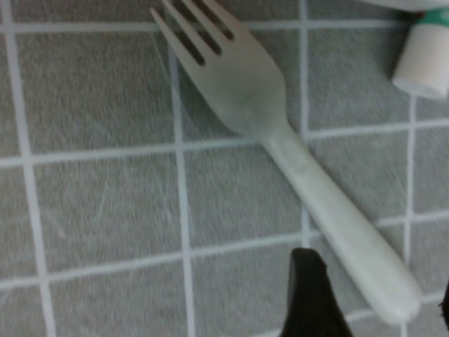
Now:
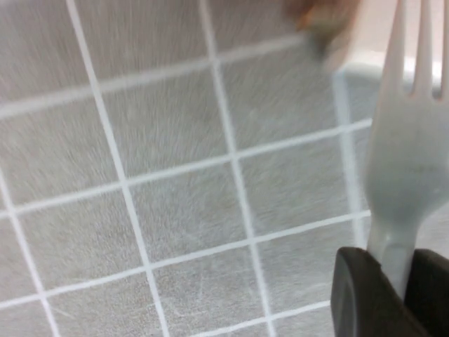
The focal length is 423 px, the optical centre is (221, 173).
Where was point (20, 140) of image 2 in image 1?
out of view
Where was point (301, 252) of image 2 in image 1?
[238, 172]
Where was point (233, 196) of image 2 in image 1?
[166, 81]
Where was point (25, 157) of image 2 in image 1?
out of view
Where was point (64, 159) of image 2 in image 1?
out of view
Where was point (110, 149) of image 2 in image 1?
out of view
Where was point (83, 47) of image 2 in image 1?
out of view
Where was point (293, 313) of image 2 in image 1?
[217, 250]
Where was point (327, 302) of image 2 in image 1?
[259, 239]
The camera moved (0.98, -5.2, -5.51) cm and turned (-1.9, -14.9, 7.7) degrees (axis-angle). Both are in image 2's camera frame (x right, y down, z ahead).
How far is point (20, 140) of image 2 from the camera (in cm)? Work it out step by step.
Match in image 1: out of view, so can't triangulate
Depth by eye ≈ 20.3 cm
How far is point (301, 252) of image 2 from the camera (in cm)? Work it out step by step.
Match in image 1: (238, 172)
Lens distortion: small
Without the rotation = (238, 172) rotated by (1.9, 14.9, -7.7) degrees = (350, 148)
Parallax in y = 148 − 252 = -104 px
Pixels from centre = 148 − 173 = -25 px
Depth = (focal length × move down − pixels from centre × move ahead) ÷ parallax = (423 × (-5.2) − (-25) × (-5.51)) ÷ (-104) = (-2199.6 − 137.75) ÷ (-104) = -2337.35 ÷ (-104) = 22.5 cm
